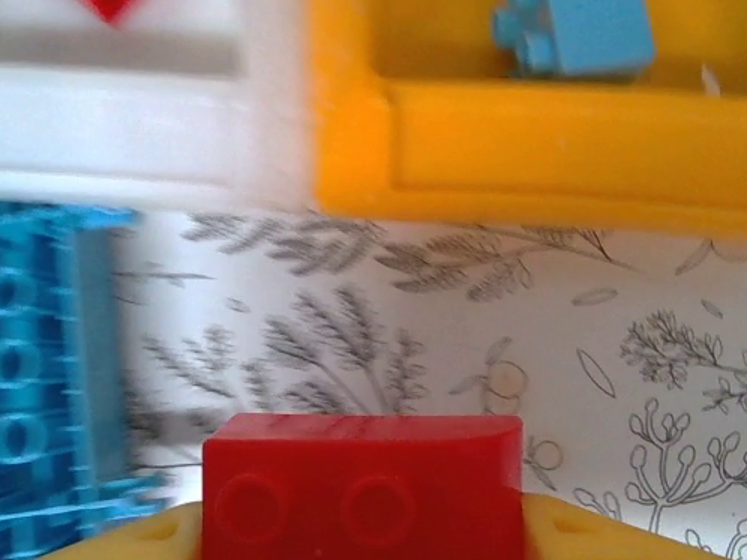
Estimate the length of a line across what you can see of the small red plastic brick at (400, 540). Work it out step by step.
Physical span ≈ 4.2 cm
Endpoints: (203, 540), (521, 540)
Span in the image = 521 - 203 = 318 px
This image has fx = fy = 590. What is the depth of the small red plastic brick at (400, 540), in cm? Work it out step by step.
Depth = focal length * physical span / span in the image = 590 * 4.2 / 318 = 7.8 cm
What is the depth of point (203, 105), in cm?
11.4
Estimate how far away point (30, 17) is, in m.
0.16
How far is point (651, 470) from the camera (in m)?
0.14
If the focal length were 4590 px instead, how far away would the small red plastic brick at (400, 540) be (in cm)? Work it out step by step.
Depth = focal length * physical span / span in the image = 4590 * 4.2 / 318 = 60.6 cm
